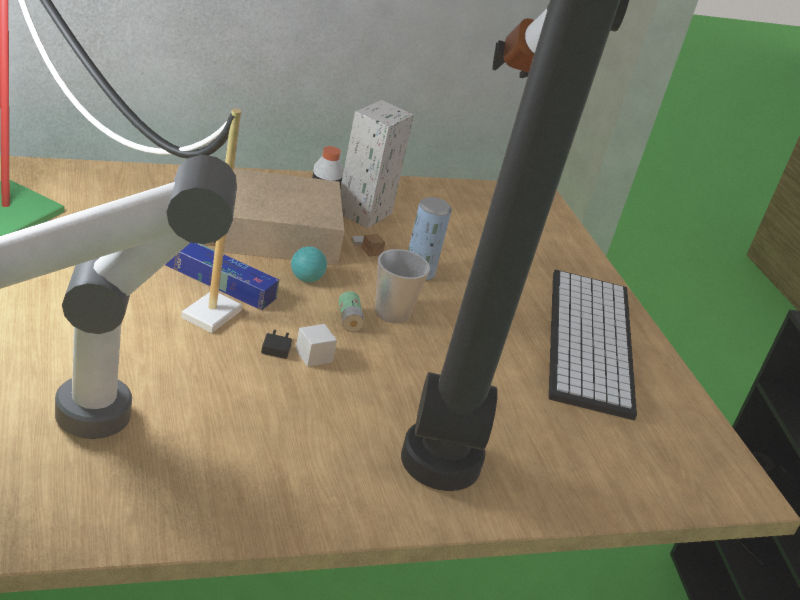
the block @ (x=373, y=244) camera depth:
5.8 feet.
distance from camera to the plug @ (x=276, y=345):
4.9 feet.
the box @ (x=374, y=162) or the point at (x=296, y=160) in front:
The box @ (x=374, y=162).
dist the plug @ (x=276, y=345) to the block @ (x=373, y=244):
1.1 feet.
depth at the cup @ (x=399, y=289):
5.2 feet.
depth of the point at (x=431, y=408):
4.3 feet.
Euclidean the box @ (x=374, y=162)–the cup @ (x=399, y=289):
1.0 feet.
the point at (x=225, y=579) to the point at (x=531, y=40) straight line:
4.7 feet.
